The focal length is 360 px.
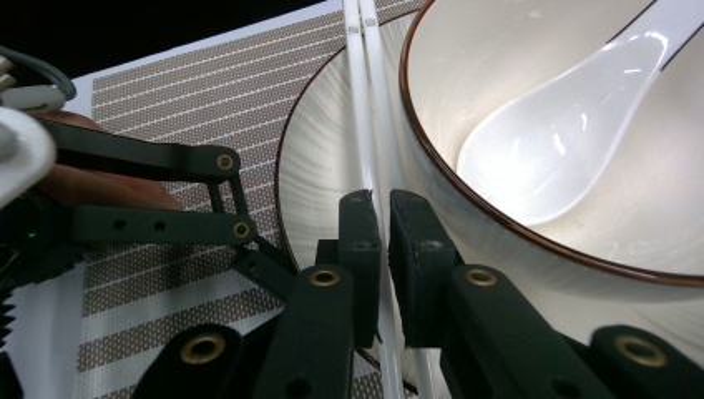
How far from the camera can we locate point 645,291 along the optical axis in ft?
0.239

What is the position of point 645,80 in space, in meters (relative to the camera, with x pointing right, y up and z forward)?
(0.093, 0.037, 0.113)

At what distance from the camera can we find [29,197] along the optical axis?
0.087 meters

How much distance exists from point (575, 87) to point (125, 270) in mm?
197

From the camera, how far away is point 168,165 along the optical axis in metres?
0.103

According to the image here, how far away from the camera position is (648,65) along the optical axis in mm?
112

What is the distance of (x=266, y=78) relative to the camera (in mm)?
209

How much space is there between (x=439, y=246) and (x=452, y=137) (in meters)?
0.077

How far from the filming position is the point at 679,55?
120mm

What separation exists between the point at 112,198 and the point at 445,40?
117 mm

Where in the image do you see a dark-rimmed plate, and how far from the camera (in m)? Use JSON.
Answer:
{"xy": [321, 167], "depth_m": 0.157}

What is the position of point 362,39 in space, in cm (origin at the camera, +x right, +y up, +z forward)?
(0.5, 7.1, 16.0)

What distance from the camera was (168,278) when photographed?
6.24 inches

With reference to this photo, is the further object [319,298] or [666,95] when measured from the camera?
[666,95]

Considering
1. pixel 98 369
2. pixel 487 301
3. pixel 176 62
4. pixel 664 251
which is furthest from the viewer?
pixel 176 62

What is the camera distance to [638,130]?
0.438 feet

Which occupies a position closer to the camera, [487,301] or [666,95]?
[487,301]

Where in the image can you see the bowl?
(583,241)

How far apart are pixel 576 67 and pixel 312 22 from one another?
16.1cm
